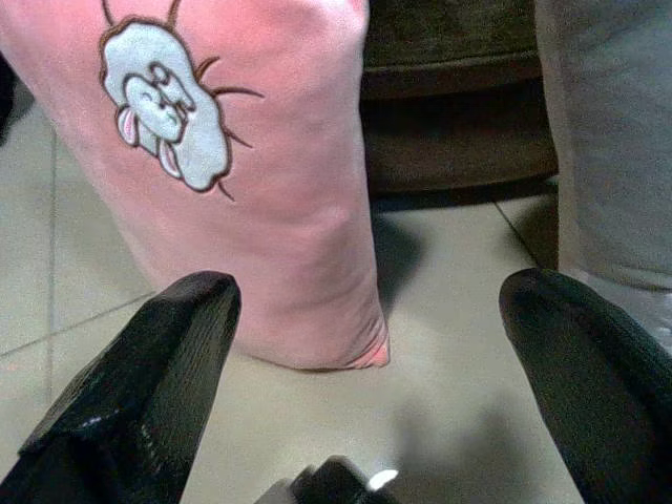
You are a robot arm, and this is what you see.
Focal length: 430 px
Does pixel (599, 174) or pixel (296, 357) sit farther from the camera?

pixel (296, 357)

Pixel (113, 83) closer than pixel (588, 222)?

Yep.

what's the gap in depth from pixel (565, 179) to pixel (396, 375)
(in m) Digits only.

0.199

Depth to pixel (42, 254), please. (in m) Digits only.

0.595

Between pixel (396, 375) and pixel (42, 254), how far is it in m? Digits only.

0.516

